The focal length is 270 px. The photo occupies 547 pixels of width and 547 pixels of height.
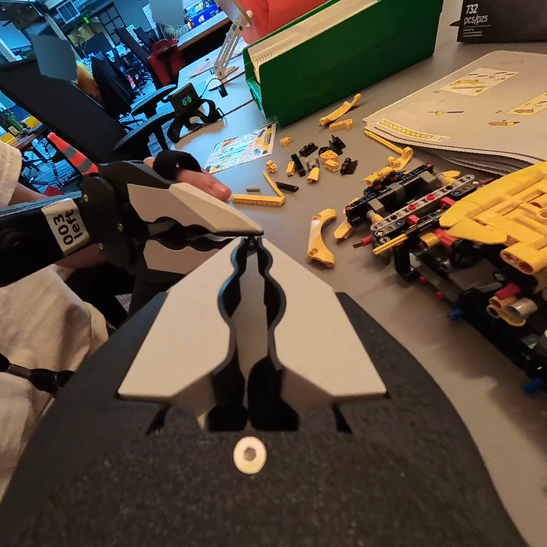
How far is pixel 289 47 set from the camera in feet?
1.762

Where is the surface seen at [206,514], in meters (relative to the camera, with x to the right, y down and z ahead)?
(-0.011, 0.038, 0.043)

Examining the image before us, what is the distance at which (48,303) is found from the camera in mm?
252

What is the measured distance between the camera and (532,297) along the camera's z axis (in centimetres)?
14.7

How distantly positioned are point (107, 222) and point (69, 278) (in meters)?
0.269

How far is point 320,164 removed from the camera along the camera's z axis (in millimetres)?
359

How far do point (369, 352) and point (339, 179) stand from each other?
28.8 cm

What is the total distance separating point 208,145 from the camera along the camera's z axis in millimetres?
549

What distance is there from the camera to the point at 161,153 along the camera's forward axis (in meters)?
0.184

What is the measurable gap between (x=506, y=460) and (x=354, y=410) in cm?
13.3

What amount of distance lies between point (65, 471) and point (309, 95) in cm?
52.3

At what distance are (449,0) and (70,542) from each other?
2.960 feet

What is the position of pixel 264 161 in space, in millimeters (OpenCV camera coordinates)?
(-17, -177, 419)

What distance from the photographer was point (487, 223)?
14.6 centimetres

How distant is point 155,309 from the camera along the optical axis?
0.085m

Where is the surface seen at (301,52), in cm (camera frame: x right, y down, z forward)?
(3.8, -32.4, 39.3)

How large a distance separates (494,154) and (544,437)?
0.200 metres

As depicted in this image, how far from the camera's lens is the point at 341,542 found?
0.042 meters
